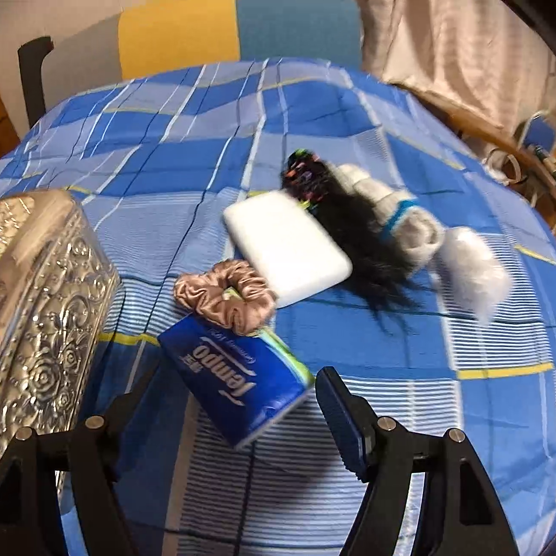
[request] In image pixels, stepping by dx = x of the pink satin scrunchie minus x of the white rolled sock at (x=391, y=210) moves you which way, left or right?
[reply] Left
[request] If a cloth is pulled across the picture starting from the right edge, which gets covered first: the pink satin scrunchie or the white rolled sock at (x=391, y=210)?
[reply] The white rolled sock
